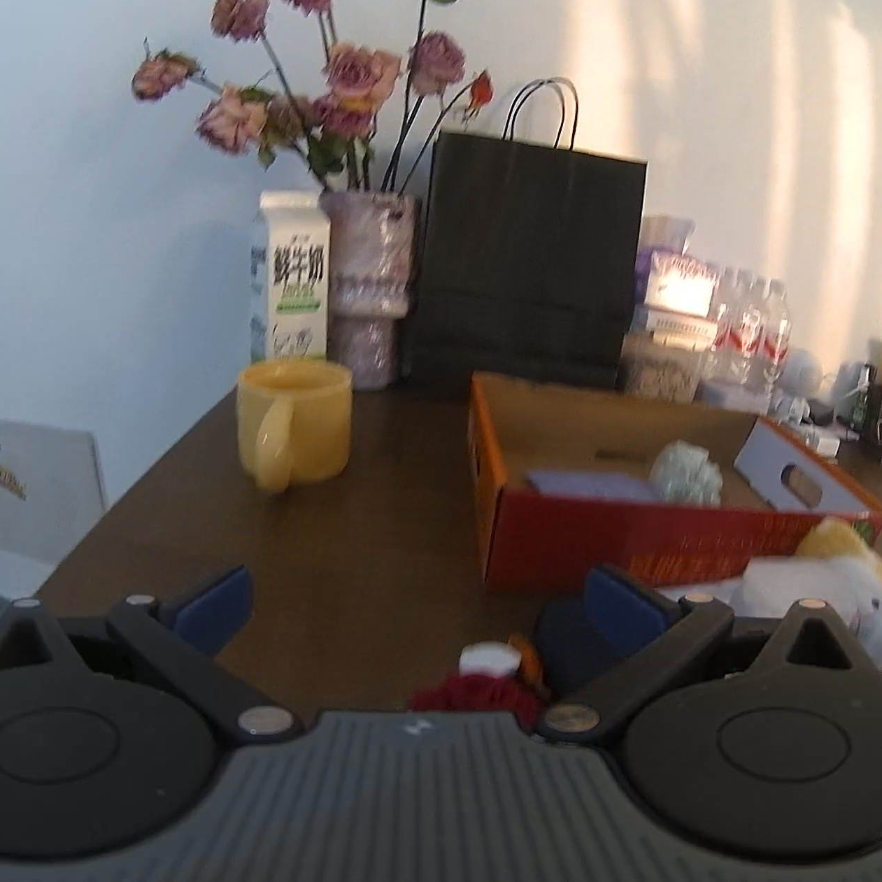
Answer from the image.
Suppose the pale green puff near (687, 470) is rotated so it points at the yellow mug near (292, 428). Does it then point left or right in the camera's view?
left
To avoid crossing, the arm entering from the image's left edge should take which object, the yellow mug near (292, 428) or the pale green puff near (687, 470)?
the yellow mug
